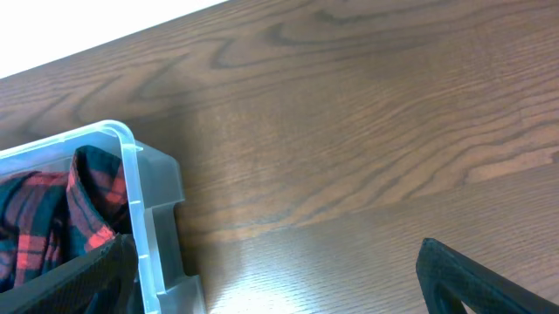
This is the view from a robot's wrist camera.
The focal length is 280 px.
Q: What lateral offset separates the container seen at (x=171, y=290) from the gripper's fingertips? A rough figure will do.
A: left by 11 cm
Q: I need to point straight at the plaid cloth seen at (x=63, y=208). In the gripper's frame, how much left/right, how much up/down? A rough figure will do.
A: left by 20 cm and down by 8 cm
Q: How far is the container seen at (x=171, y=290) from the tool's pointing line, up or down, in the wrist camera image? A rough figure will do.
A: down by 18 cm
